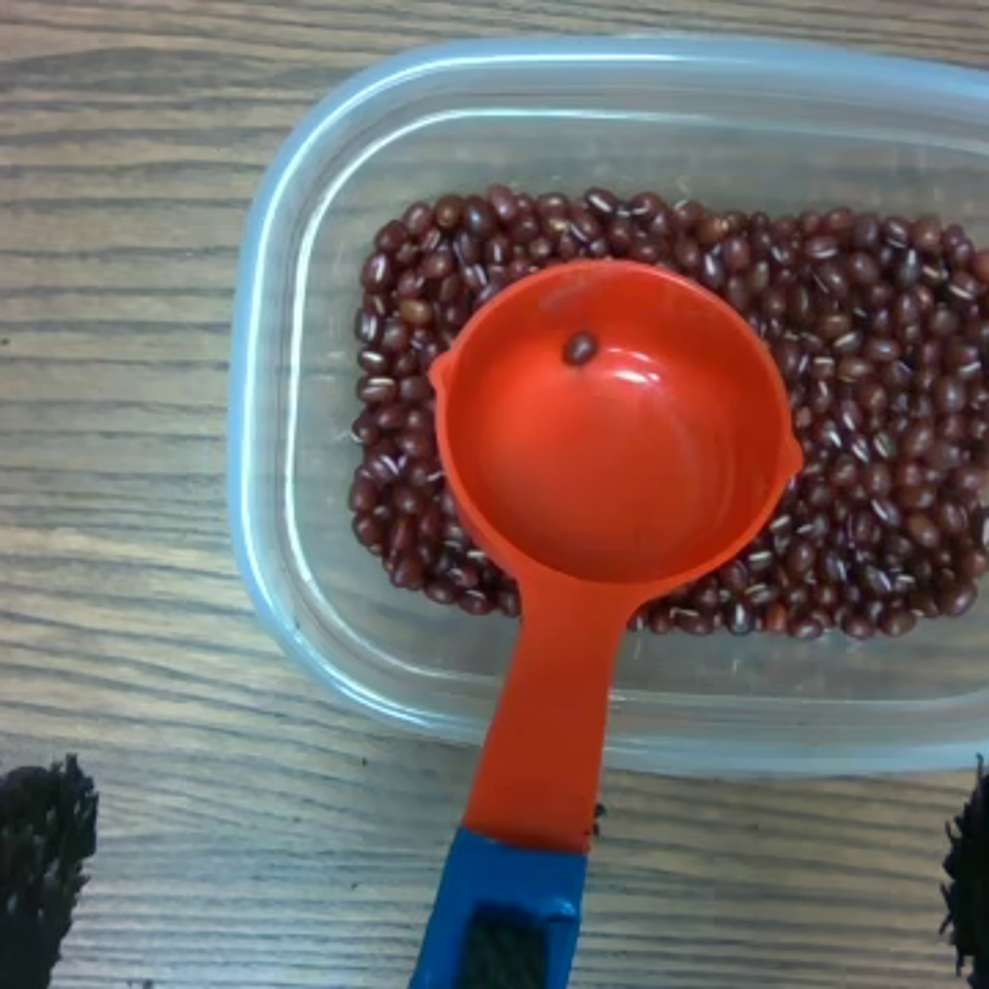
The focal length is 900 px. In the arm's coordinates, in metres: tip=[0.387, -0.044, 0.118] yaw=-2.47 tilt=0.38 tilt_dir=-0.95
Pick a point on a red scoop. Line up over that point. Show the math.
Red scoop: pixel (616, 471)
Where the gripper would land: (525, 693)
Offset right in the picture ≈ 0.017 m
Offset up in the picture ≈ 0.035 m
Picture right, in the arm's axes = (cos(yaw), sin(yaw)) = (cos(-2.47), sin(-2.47)) = (-0.783, -0.622)
Picture up, in the arm's axes = (-sin(yaw), cos(yaw)) = (0.622, -0.783)
Move = offset right · picture right + offset up · picture up = 0.017 · (-0.783, -0.622) + 0.035 · (0.622, -0.783) = (0.008, -0.038) m
New position = tip + move = (0.387, -0.044) + (0.008, -0.038) = (0.395, -0.082) m
Distance to move = √(0.008² + (-0.038)²) = 0.039 m
Already lined up (within 0.02 m)? 0.039 ≥ 0.02, so no
